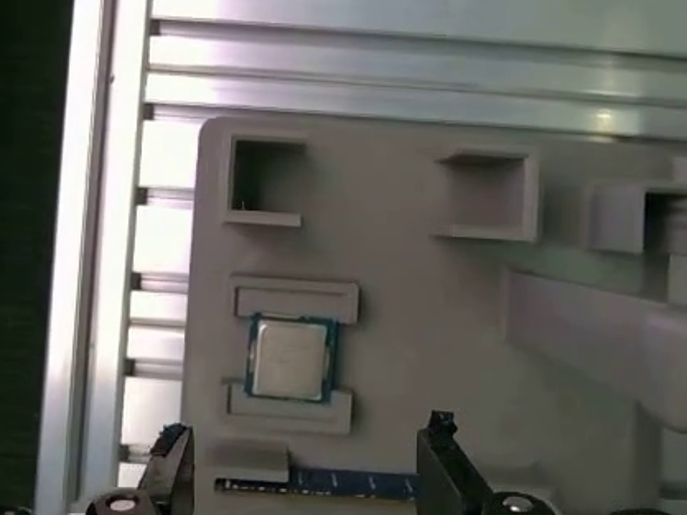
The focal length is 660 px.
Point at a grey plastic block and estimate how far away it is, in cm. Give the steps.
Location: (285, 298)
Endpoints: (230, 295), (358, 303)
Span in the image = √((358 - 230)² + (303 - 295)²) = 128 px
True span ≈ 5.6 cm
Depth = focal length × true span / span in the image = 660 × 5.6 / 128 = 28.9 cm
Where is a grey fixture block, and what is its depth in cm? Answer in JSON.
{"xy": [490, 196], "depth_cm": 29.3}
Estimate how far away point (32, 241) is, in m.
1.163
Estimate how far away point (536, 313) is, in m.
0.263
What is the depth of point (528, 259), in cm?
29.6
